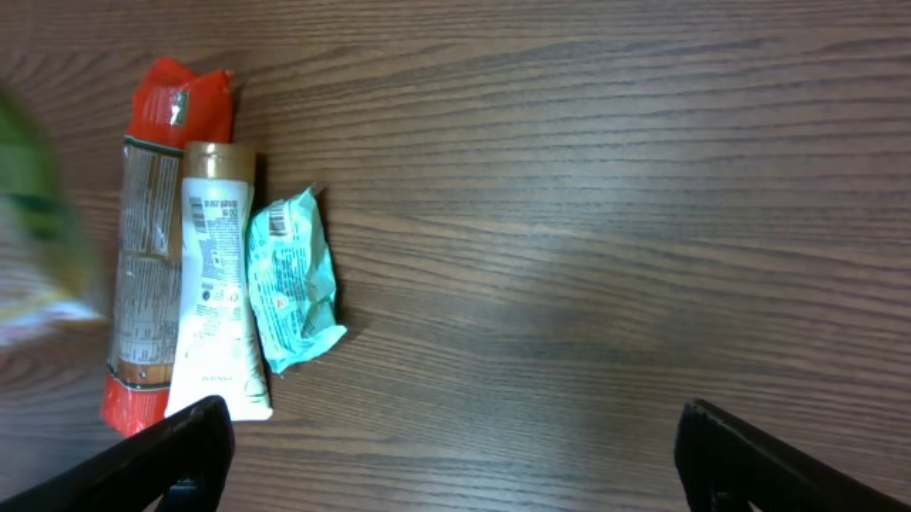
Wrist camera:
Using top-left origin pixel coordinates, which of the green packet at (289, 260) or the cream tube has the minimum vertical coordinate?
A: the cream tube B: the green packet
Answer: B: the green packet
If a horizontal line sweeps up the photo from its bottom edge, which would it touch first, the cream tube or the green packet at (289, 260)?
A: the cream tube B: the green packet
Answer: A: the cream tube
